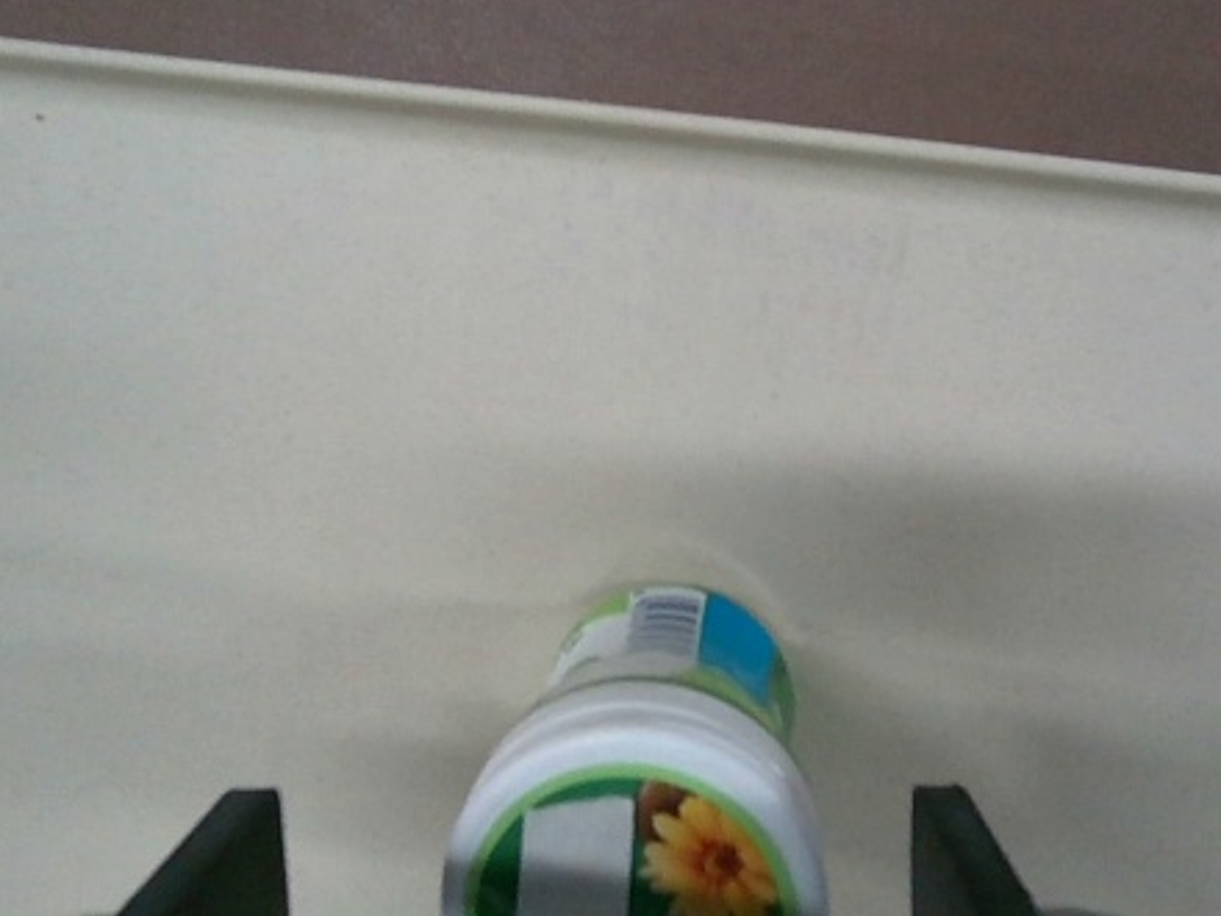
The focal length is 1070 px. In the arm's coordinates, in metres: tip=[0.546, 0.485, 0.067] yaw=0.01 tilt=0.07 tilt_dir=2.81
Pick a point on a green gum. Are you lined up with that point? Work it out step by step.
Green gum: at (636, 900)
Where the gripper would land: (603, 796)
Error right in the image ≈ 0.005 m
Error up in the image ≈ -0.012 m
Image right, in the arm's axes = (cos(yaw), sin(yaw)) = (cos(0.01), sin(0.01)) = (1.000, 0.010)
Image up, in the arm's axes = (-sin(yaw), cos(yaw)) = (-0.010, 1.000)
Move = error right × image right + error up × image up = 0.005 × (1.000, 0.010) + (-0.012) × (-0.010, 1.000) = (0.005, -0.012) m
New position = tip + move = (0.546, 0.485) + (0.005, -0.012) = (0.551, 0.473) m
Distance to move = √(0.005² + (-0.012)²) = 0.013 m
Lined up (within 0.02 m)? 0.013 < 0.02, so yes
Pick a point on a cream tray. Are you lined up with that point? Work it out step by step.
Cream tray: at (190, 317)
Where the gripper would land: (603, 796)
Error right in the image ≈ -0.099 m
Error up in the image ≈ 0.071 m
Image right, in the arm's axes = (cos(yaw), sin(yaw)) = (cos(0.01), sin(0.01)) = (1.000, 0.010)
Image up, in the arm's axes = (-sin(yaw), cos(yaw)) = (-0.010, 1.000)
Move = error right × image right + error up × image up = -0.099 × (1.000, 0.010) + 0.071 × (-0.010, 1.000) = (-0.100, 0.070) m
New position = tip + move = (0.546, 0.485) + (-0.100, 0.070) = (0.446, 0.555) m
Distance to move = √((-0.100)² + 0.070²) = 0.122 m
Lined up (within 0.02 m)? 0.122 ≥ 0.02, so no
